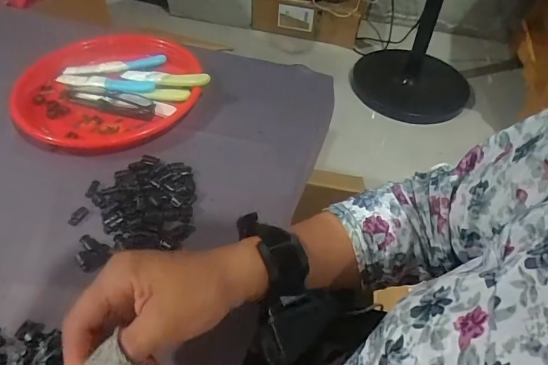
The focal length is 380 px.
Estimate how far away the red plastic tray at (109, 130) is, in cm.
57.4
